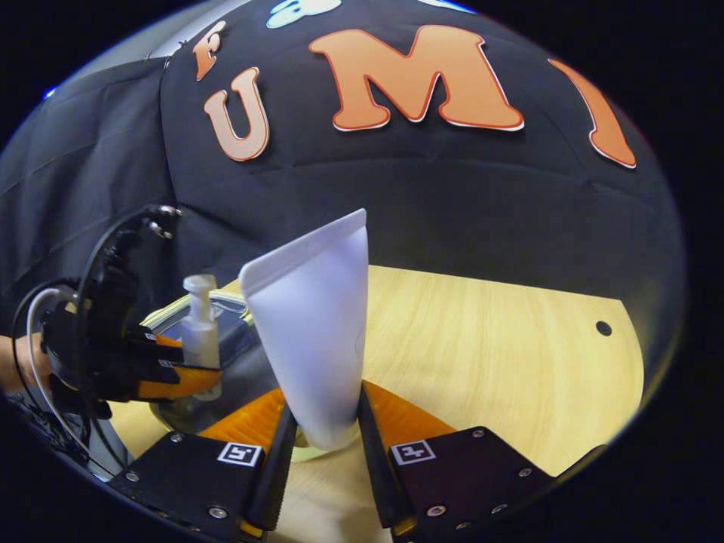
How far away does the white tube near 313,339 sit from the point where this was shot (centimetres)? Roughly 7.3cm.
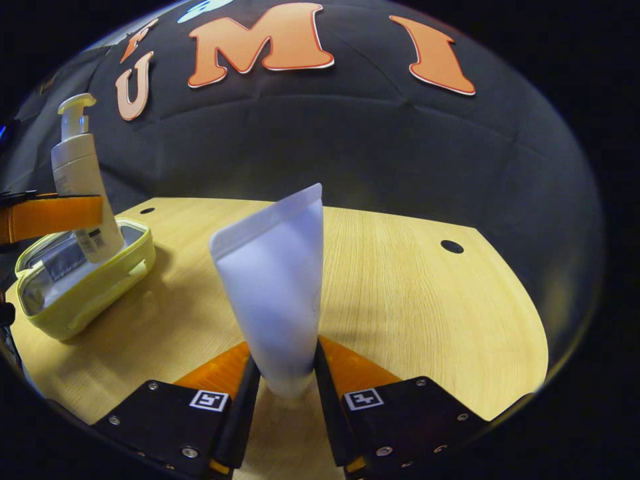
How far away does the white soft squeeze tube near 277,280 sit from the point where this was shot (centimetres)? Roughly 6.9cm.
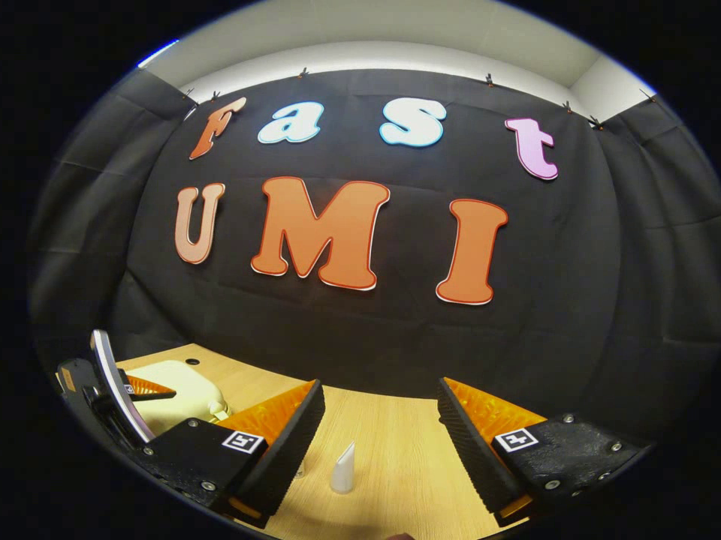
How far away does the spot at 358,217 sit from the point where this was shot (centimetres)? Roughly 57.0cm.
